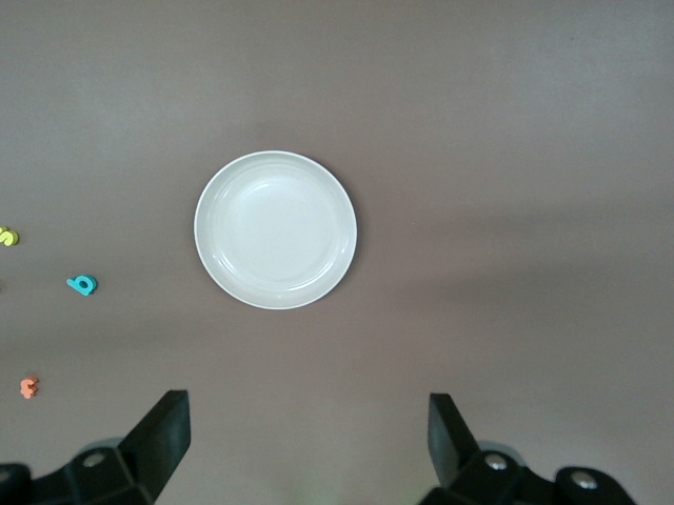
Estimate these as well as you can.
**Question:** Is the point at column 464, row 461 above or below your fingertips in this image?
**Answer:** below

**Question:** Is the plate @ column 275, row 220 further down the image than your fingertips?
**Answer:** no

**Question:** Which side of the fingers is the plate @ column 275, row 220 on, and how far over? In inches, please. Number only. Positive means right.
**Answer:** -2.6

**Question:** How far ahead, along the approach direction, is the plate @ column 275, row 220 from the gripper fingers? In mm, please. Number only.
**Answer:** 363

